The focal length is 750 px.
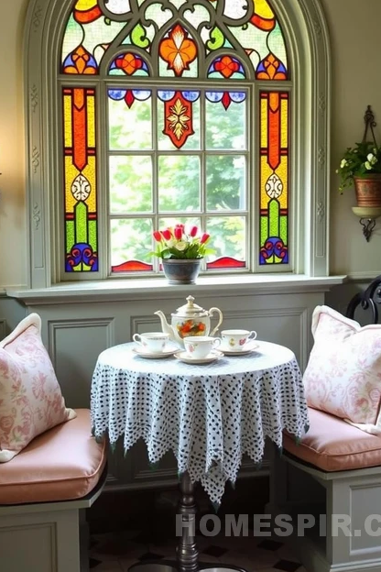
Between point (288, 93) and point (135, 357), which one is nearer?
point (135, 357)

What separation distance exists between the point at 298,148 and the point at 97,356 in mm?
1360

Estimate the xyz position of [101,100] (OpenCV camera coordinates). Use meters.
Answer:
(-0.40, -0.84, 3.35)

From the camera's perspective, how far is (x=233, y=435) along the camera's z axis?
2531 mm

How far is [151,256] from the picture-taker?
11.0 feet

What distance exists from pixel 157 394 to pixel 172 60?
167cm

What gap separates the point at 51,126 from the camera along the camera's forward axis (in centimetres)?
322

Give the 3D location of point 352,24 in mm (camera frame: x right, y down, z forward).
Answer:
(763, -1233, 3500)

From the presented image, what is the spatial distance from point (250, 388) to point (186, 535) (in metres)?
0.66

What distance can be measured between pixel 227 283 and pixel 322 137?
83 centimetres

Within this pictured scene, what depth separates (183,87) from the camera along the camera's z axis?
3.44 metres

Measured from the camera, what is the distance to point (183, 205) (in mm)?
3531

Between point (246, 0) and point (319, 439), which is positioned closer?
point (319, 439)

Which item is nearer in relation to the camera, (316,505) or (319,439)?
(319,439)

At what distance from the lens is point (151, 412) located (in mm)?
2550

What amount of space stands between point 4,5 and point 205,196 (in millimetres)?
1228

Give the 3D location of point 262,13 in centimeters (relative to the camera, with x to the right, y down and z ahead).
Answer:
(34, -129, 350)

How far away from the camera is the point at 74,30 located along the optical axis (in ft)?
10.9

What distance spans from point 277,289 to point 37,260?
3.62ft

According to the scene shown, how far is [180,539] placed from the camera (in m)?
2.84

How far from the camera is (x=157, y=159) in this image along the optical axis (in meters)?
3.47
